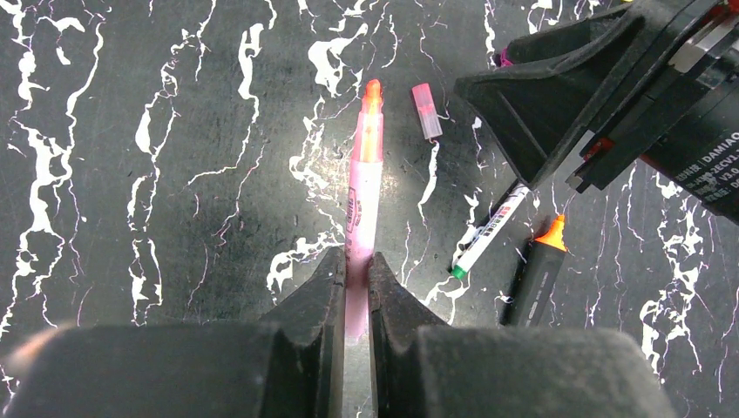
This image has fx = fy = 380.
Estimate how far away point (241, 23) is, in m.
0.25
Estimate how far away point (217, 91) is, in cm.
25.0
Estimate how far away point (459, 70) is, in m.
0.29
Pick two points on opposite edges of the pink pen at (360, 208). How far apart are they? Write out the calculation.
Actual span ≈ 1.1 cm
Edges: (347, 208), (377, 210)
Span in the image = √((377 - 347)² + (210 - 208)²) = 30 px
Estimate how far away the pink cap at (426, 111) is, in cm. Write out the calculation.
Actual span ≈ 3.8 cm
Edges: (419, 84), (433, 136)
Span in the image = √((433 - 419)² + (136 - 84)²) = 54 px
Depth = focal length × actual span / span in the image = 380 × 3.8 / 54 = 26.7 cm
